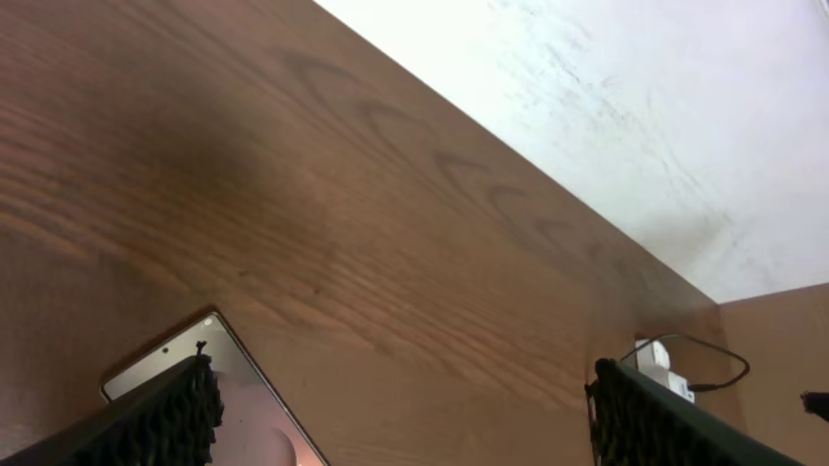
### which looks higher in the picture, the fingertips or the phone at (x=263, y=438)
The fingertips

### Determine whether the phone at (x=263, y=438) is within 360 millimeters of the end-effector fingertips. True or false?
True

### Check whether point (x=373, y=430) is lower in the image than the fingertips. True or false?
True

